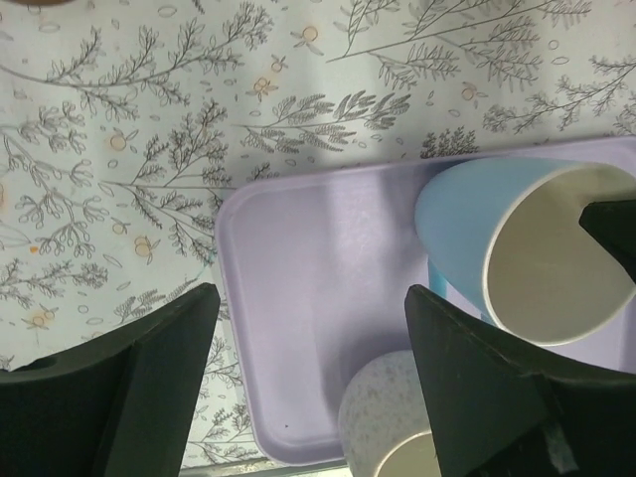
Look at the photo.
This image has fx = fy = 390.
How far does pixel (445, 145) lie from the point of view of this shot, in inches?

10.1 inches.

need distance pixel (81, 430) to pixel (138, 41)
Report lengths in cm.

22.8 centimeters.

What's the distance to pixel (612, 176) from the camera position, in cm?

16.4 centimeters.

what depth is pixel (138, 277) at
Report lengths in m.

0.260 meters.

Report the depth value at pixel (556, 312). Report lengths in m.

0.193 meters.

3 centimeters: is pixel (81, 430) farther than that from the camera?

Yes.

